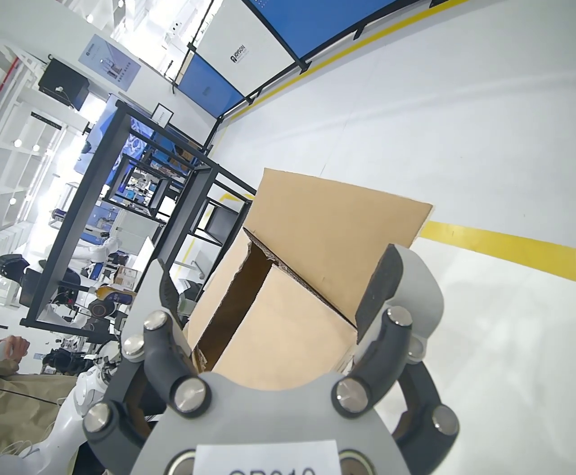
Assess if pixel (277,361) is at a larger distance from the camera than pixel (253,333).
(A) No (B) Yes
A
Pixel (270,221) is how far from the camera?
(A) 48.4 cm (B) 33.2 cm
B
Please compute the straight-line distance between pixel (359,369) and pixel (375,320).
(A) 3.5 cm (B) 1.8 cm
B
